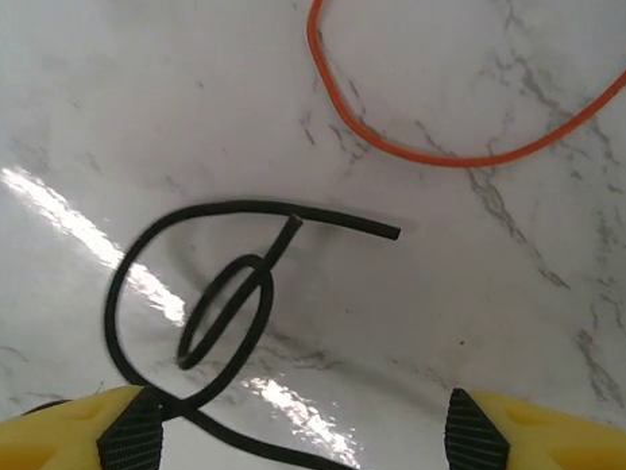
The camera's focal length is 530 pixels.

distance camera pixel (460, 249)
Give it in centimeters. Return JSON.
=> {"result_cm": 11.4}
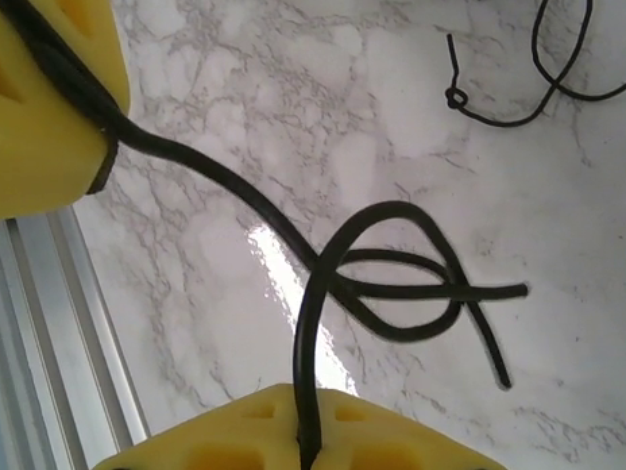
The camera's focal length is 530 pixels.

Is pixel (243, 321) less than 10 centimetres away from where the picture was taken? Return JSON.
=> {"result": false}
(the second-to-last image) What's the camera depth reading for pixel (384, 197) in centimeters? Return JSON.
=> {"result_cm": 11.3}
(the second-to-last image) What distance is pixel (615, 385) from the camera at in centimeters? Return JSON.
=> {"result_cm": 11.6}
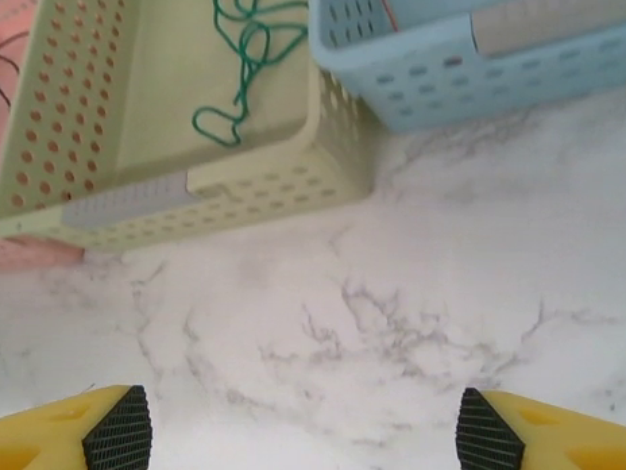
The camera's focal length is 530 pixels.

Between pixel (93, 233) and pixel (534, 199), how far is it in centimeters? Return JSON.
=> {"result_cm": 24.0}
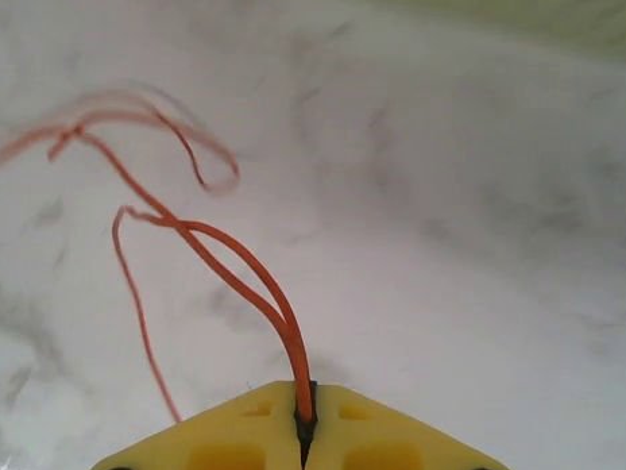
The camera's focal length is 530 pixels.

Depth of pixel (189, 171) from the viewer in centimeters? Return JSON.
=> {"result_cm": 23.4}
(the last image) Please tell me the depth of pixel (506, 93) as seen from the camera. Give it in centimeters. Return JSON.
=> {"result_cm": 24.0}
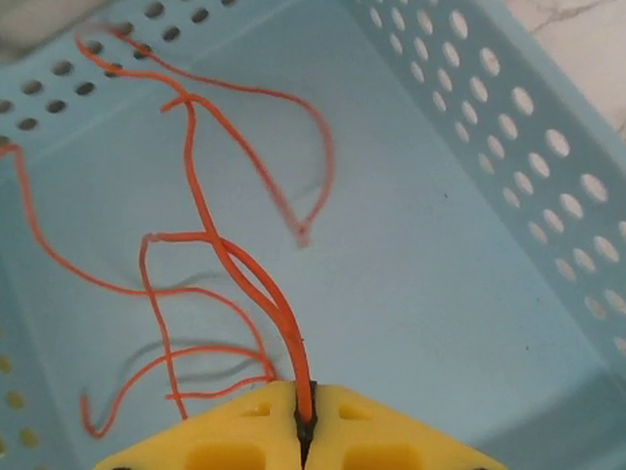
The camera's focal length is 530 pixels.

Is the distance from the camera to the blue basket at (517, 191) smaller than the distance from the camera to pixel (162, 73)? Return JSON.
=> {"result": true}
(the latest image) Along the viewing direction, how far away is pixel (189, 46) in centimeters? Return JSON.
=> {"result_cm": 22.8}
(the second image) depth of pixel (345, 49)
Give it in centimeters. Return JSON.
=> {"result_cm": 22.4}
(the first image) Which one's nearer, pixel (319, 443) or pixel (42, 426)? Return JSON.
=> {"result": "pixel (42, 426)"}
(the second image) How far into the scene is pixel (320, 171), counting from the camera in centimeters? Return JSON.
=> {"result_cm": 22.1}
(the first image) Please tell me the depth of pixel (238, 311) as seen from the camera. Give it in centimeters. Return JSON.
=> {"result_cm": 12.1}
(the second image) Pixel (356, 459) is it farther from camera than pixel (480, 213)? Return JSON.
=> {"result": false}
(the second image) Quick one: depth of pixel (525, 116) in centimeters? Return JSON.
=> {"result_cm": 19.0}
